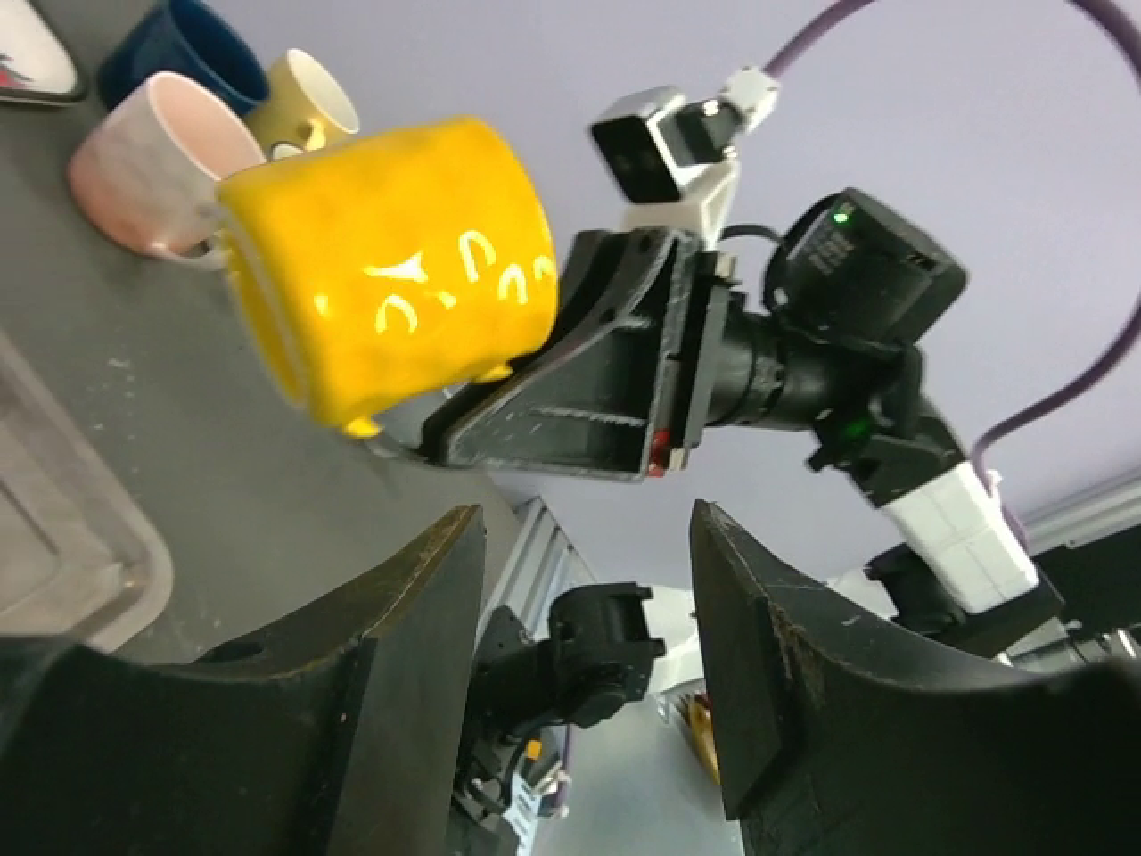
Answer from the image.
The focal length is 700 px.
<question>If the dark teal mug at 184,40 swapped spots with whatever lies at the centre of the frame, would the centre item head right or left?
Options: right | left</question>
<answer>left</answer>
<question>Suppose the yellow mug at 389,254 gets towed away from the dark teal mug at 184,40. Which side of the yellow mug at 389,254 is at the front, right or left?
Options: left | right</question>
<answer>right</answer>
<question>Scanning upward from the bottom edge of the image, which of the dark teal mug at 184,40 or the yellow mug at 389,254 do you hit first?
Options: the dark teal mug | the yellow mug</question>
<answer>the yellow mug</answer>
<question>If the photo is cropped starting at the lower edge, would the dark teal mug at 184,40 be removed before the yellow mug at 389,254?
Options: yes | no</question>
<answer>no</answer>
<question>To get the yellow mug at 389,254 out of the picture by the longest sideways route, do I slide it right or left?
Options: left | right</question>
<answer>right</answer>
